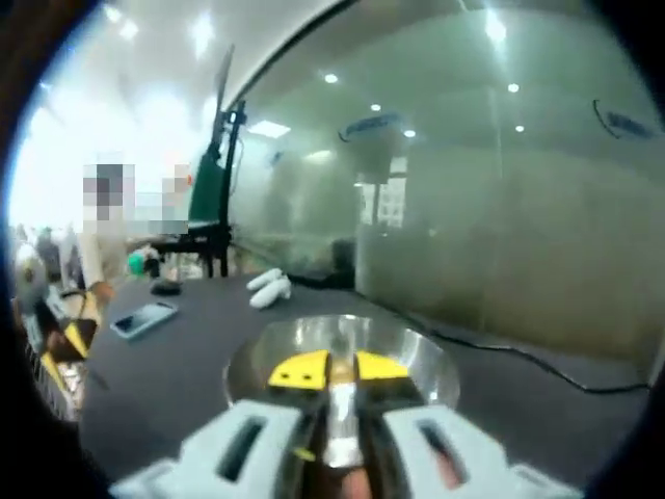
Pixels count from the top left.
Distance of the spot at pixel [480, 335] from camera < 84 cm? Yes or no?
yes
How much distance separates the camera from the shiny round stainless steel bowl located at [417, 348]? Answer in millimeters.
around 204 mm
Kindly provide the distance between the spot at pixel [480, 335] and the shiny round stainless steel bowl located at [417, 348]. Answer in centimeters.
around 27.6 cm
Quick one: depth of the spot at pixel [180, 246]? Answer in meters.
around 1.376 m
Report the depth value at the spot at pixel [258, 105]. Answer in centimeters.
around 127.9 cm
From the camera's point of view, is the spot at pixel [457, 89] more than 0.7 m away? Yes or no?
no
